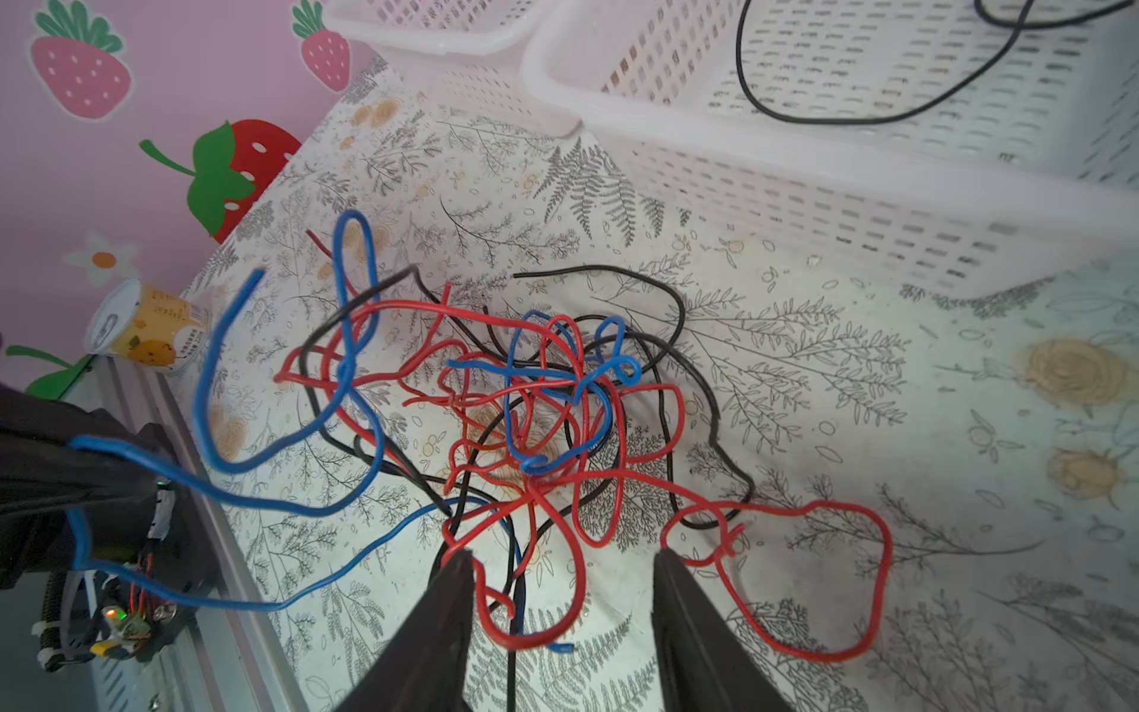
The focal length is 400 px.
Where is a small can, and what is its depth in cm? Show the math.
Pixel: (148, 327)
Endpoints: (140, 362), (157, 290)
Size in the image = √((157 - 140)² + (362 - 290)²) = 74 px
Real size ≈ 6.7 cm
Distance from the camera = focal length · real size / size in the image = 400 · 6.7 / 74 = 36.2 cm
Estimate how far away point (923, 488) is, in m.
0.169
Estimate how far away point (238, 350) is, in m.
0.392
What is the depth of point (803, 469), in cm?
18.7
